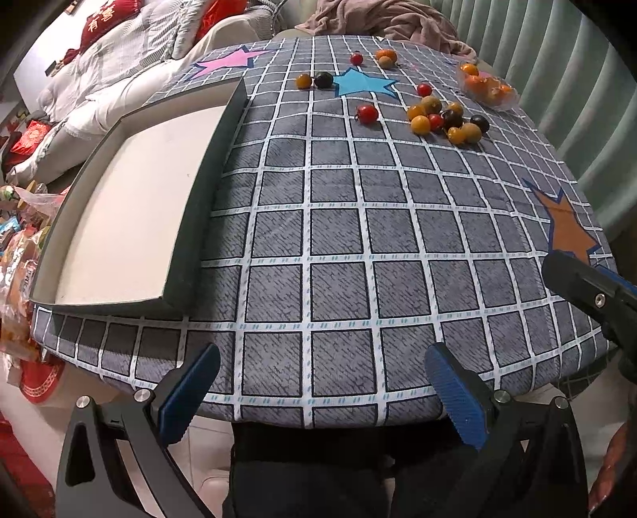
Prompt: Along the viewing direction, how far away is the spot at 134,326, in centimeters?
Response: 12.5 centimeters

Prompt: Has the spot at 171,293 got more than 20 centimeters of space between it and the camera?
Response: no

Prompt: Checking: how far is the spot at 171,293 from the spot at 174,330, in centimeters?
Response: 3.2 centimeters

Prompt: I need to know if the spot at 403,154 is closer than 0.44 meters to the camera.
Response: yes

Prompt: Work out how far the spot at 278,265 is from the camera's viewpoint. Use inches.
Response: 5.9 inches

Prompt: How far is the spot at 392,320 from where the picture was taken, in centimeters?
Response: 13.8 centimeters

